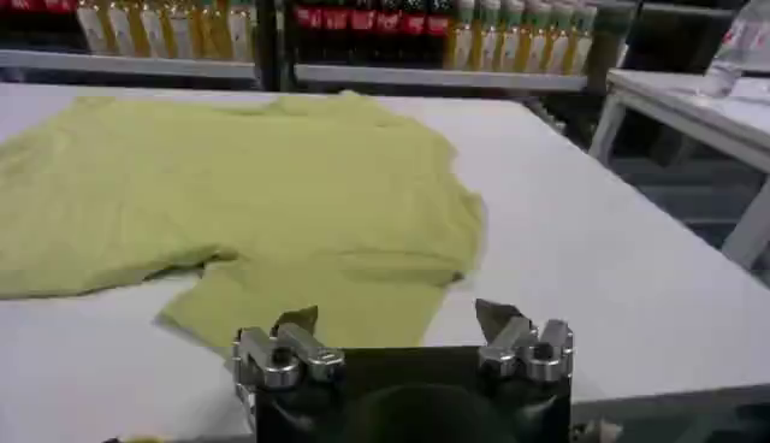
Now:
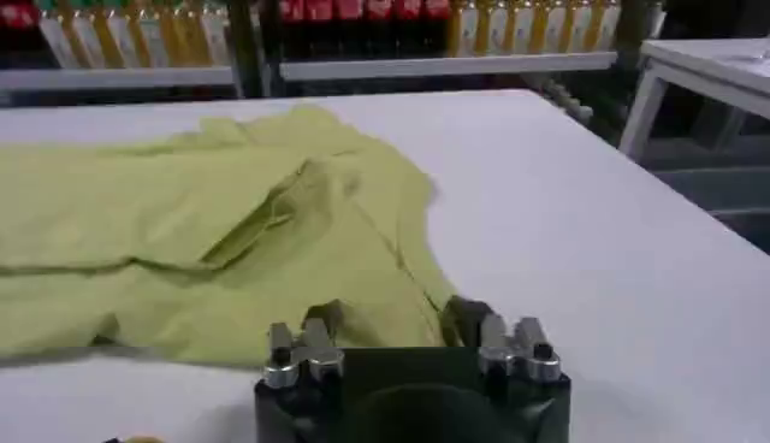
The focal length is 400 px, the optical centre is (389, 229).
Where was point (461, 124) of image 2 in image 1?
[465, 125]
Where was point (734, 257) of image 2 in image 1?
[651, 220]
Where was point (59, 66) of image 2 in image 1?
[91, 50]
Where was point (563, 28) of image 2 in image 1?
[543, 53]
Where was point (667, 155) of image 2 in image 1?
[629, 170]
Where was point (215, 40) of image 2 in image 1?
[238, 38]
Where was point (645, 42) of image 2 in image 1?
[609, 71]
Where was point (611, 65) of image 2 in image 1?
[583, 88]
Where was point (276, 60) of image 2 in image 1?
[291, 61]
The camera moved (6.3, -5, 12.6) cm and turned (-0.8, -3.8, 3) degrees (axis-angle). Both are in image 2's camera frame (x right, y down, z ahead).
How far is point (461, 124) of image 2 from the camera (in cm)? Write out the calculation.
Same point in image 1: (465, 125)
Lens distortion: small
Corrected for the turn = (465, 125) rotated by (0.8, 3.8, -3) degrees = (487, 113)
Shift in x = 487 - 461 = 26 px
Pixels from centre = 487 - 389 = 98 px
Depth = (focal length * move right - pixels from centre * move ahead) / shift = (400 * 6.3 - 98 * 12.6) / 26 = (2520 - 1234.8) / 26 = 1285.2 / 26 = 49.4 cm
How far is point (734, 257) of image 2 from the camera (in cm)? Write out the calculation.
Same point in image 1: (651, 220)
Lens distortion: small
Corrected for the turn = (651, 220) rotated by (0.8, 3.8, -3) degrees = (690, 199)
Shift in y = 199 - 257 = -58 px
Pixels from centre = 199 - 229 = -30 px
Depth = (focal length * move down - pixels from centre * move ahead) / shift = (400 * (-5) - (-30) * 12.6) / (-58) = (-2000 - (-378)) / (-58) = -1622 / (-58) = 28.0 cm
